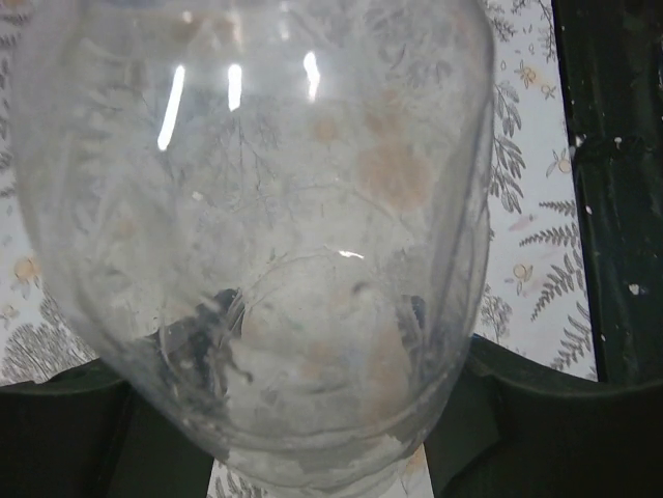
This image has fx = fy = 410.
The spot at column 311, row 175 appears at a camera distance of 9 in.
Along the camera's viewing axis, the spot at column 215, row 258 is 9 in out.
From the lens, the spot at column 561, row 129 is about 10 in away.
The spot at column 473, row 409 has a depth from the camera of 3 in.
